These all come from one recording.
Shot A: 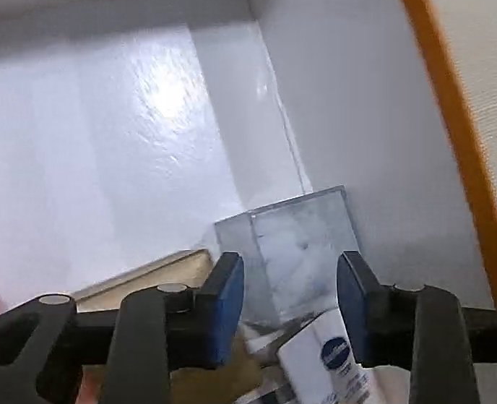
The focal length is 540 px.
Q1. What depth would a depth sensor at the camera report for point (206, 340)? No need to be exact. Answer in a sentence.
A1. From where the picture was taken, point (206, 340) is about 10 centimeters away.

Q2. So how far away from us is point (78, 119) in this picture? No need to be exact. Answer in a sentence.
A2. The distance between the lens and point (78, 119) is 23 centimeters.

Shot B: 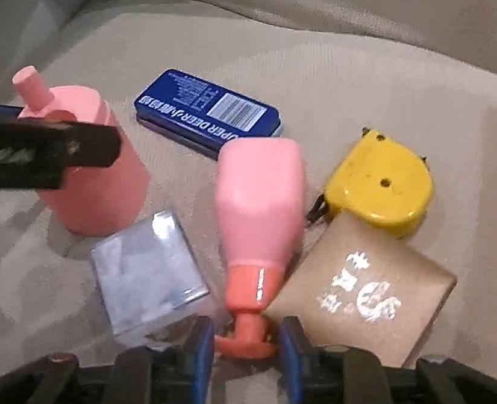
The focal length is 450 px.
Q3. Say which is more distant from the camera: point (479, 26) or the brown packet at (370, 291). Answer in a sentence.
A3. Of point (479, 26) and the brown packet at (370, 291), the more distant from the viewpoint is point (479, 26).

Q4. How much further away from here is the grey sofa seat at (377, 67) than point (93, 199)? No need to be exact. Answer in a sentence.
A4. The grey sofa seat at (377, 67) is farther from the camera than point (93, 199) by 8 centimeters.

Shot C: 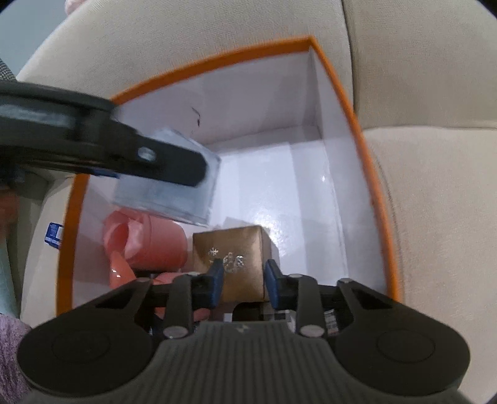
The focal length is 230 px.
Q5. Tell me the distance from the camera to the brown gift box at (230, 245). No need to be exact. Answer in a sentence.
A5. The z-distance from the camera to the brown gift box at (230, 245) is 13 centimeters.

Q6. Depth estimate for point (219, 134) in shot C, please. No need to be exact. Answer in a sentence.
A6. Measured from the camera, point (219, 134) in shot C is 24 centimeters away.

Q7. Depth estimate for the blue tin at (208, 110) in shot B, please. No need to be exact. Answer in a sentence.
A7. By my estimate, the blue tin at (208, 110) in shot B is 26 centimeters from the camera.

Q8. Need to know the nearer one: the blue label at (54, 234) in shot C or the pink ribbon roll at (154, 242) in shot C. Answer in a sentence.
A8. Comparing how far the blue label at (54, 234) in shot C and the pink ribbon roll at (154, 242) in shot C are from the camera, the nearer is the pink ribbon roll.

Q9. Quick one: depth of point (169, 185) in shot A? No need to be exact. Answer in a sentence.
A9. From the lens, point (169, 185) in shot A is about 24 centimeters away.

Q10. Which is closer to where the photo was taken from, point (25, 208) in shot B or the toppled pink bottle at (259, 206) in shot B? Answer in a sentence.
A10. Point (25, 208) in shot B and the toppled pink bottle at (259, 206) in shot B differ in depth, and the closer of them is the toppled pink bottle at (259, 206) in shot B.

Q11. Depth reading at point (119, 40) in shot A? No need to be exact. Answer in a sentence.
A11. By my estimate, point (119, 40) in shot A is 23 centimeters from the camera.

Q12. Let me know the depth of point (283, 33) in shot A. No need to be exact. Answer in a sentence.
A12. The photo places point (283, 33) in shot A at a depth of 25 centimeters.

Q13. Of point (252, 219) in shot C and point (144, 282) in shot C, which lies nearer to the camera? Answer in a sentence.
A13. Of the two, point (252, 219) in shot C and point (144, 282) in shot C, the one nearest the camera is point (144, 282) in shot C.

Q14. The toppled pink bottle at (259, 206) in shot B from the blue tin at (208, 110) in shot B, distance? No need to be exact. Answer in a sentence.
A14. The toppled pink bottle at (259, 206) in shot B and the blue tin at (208, 110) in shot B are 9 centimeters apart.

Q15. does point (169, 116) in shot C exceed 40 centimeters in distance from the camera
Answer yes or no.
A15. No.

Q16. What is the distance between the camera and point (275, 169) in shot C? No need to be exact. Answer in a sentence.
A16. The depth of point (275, 169) in shot C is 23 centimeters.

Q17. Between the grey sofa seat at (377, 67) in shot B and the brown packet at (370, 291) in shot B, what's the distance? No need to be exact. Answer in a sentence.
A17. As the crow flies, the grey sofa seat at (377, 67) in shot B to the brown packet at (370, 291) in shot B is 19 centimeters.

